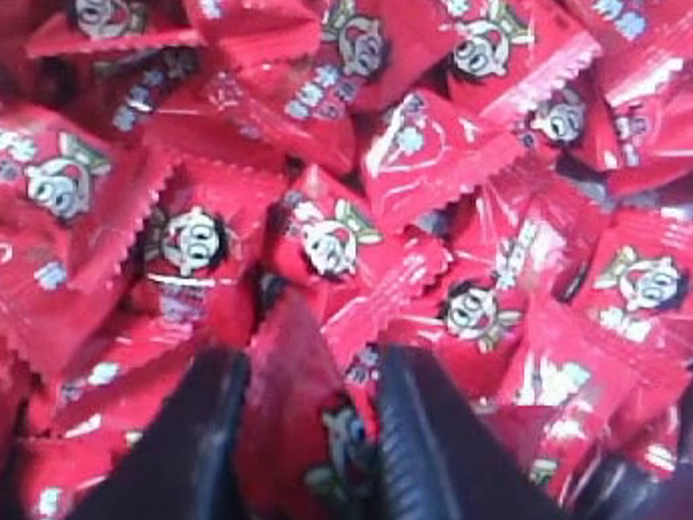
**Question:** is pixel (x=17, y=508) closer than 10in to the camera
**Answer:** yep

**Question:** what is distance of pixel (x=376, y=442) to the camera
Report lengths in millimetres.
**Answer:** 114mm

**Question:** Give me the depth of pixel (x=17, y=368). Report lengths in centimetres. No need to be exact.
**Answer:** 18cm

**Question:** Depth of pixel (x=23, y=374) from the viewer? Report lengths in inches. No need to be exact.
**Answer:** 7in

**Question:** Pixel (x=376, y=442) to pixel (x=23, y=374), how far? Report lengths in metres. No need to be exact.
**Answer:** 0.09m

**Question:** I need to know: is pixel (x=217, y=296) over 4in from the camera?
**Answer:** yep

